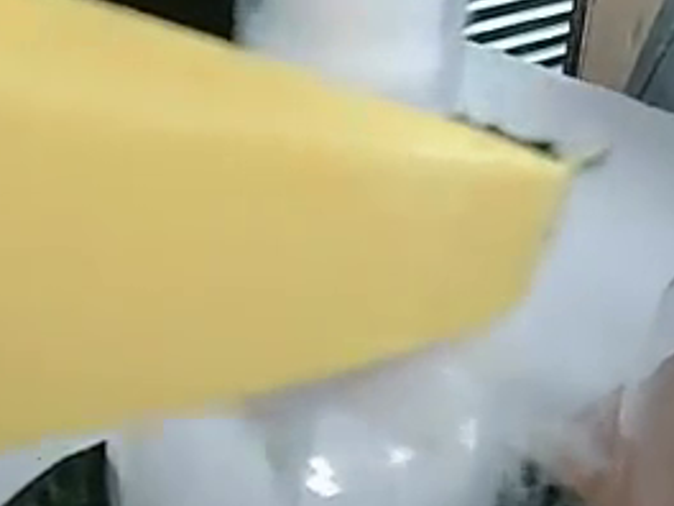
Query: how about the surface at column 399, row 481, is it farther than 28 centimetres from the camera
A) No B) Yes
Result: A
Query: Find the depth of the surface at column 149, row 481.
A) 4.0 centimetres B) 11.9 centimetres C) 6.9 centimetres
Result: B
Query: What's the depth to the surface at column 366, row 394?
A) 5.7 centimetres B) 11.2 centimetres
Result: B
Query: need distance the surface at column 642, row 310 to the surface at column 568, row 351
A) 4.5 centimetres B) 7.3 centimetres C) 11.7 centimetres D) 18.9 centimetres
Result: A
